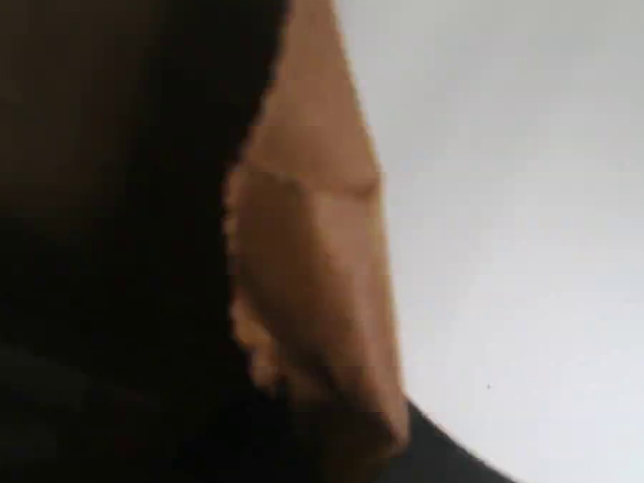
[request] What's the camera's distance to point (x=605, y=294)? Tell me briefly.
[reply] Relative to the camera, point (x=605, y=294) sits at a depth of 25.2 cm.
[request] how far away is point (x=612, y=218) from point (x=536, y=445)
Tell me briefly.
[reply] The distance of point (x=536, y=445) from point (x=612, y=218) is about 9.2 cm.
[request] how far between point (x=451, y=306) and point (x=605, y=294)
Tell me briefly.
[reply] The actual distance between point (x=451, y=306) and point (x=605, y=294) is close to 5.7 cm.
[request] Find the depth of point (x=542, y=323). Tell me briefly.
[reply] From where the picture was taken, point (x=542, y=323) is about 25.7 cm away.
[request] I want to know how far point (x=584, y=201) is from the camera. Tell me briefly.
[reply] From where the picture was taken, point (x=584, y=201) is about 25.2 cm away.
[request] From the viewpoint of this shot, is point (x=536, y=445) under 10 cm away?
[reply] no
